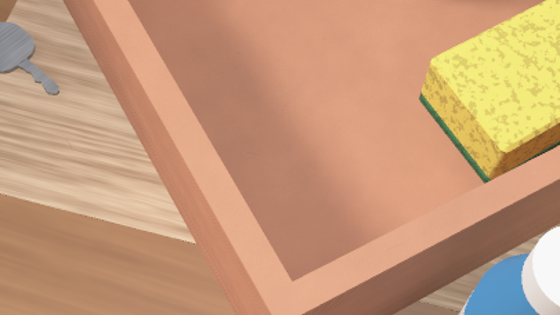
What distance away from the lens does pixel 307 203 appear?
0.457 m

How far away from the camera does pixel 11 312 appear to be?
429 mm

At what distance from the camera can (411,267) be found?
0.380 metres

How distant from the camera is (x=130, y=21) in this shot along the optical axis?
416mm

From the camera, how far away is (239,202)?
0.376 m

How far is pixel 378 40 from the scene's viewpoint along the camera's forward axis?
1.658 ft

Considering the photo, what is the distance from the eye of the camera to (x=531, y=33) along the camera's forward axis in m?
0.466

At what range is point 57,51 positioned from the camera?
1.629ft

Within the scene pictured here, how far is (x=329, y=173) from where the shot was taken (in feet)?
1.526
